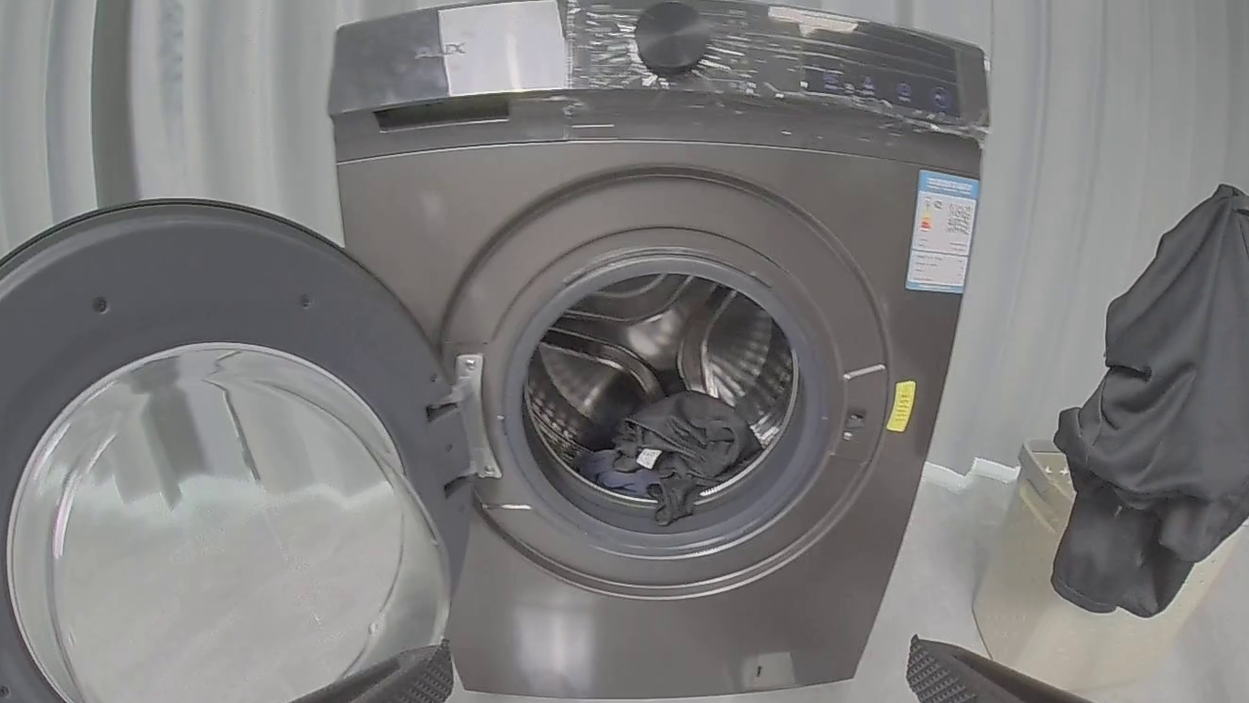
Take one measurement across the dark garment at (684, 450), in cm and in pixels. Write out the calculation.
Real size ≈ 13.0 cm
Edges: (648, 406), (711, 483)
Apparent size = √((711 - 648)² + (483 - 406)²) = 99 px
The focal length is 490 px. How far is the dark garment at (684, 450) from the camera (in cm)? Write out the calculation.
Distance from the camera = focal length × real size / apparent size = 490 × 13.0 / 99 = 64.3 cm
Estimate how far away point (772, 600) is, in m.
0.58
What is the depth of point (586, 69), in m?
0.33
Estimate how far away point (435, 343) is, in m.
0.43
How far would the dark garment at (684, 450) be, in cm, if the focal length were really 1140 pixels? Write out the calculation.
Distance from the camera = focal length × real size / apparent size = 1140 × 13.0 / 99 = 149.7 cm
